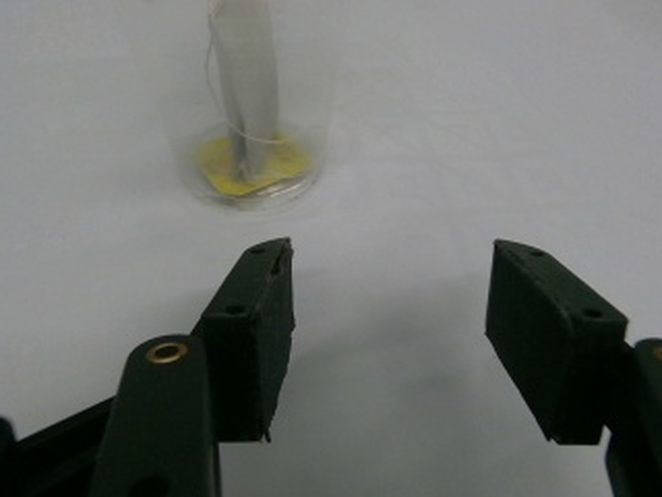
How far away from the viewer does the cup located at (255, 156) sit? About 14.5 cm from the camera.
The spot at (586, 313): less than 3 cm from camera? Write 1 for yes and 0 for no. 0
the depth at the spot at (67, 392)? 11.1 cm.
